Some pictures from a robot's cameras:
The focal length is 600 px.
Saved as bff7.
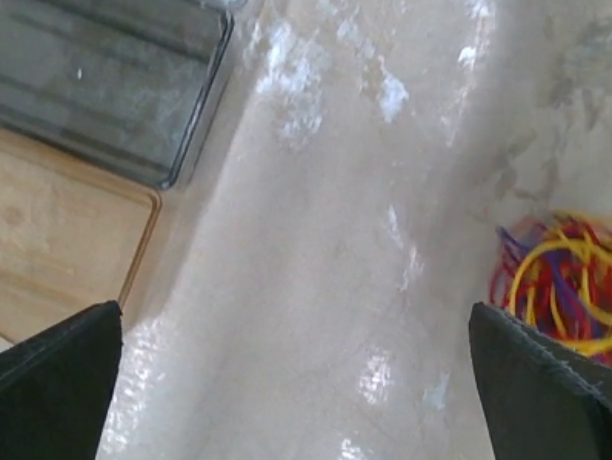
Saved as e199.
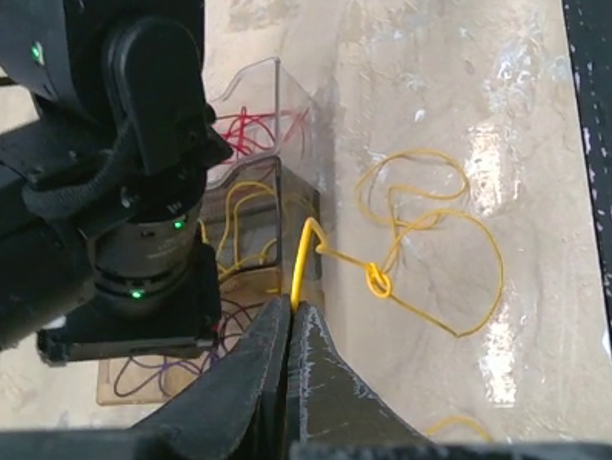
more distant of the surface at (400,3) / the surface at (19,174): The surface at (400,3)
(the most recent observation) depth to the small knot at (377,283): 0.422 m
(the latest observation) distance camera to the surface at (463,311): 0.386 m
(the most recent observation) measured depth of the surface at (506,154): 0.400 m
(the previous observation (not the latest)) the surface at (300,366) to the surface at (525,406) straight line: 0.218 m
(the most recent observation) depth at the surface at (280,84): 0.475 m
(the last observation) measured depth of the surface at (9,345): 0.232 m
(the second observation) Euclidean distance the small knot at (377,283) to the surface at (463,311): 0.064 m
